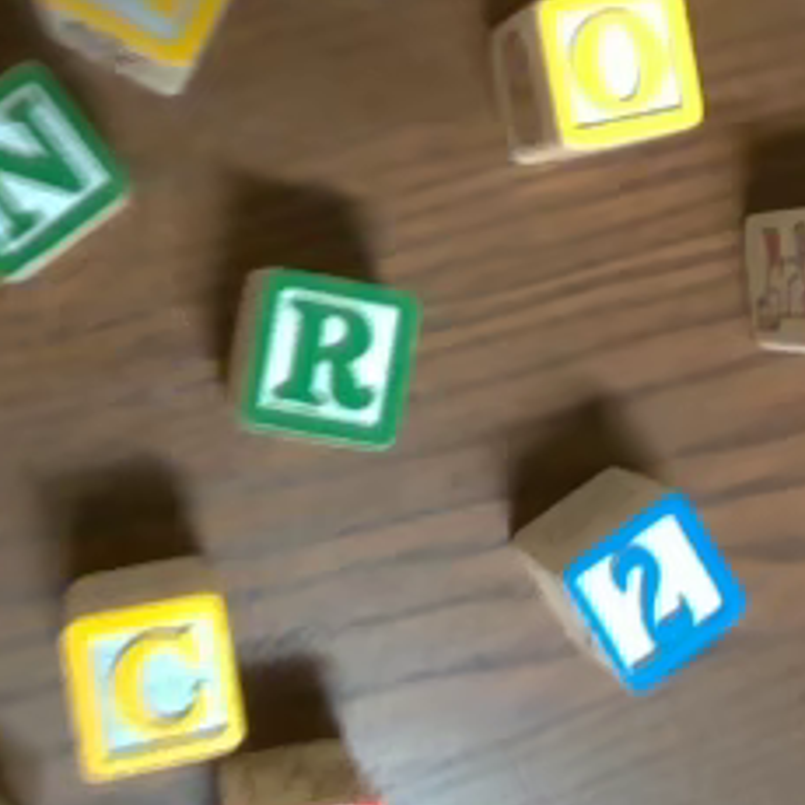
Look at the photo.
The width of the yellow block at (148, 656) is 30 millimetres.
